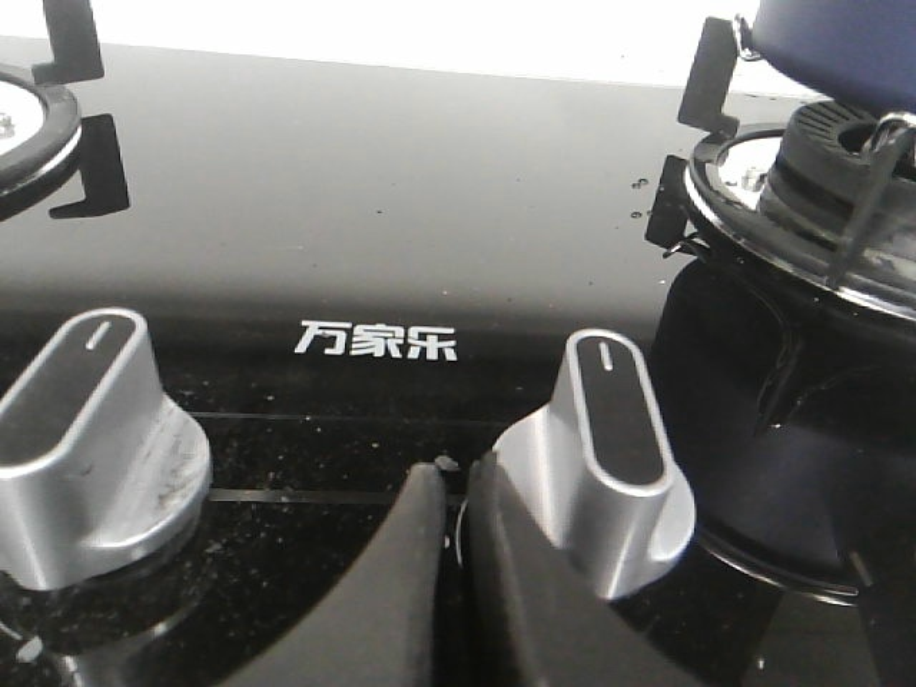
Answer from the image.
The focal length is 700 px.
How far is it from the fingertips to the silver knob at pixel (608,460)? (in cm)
2.8 centimeters
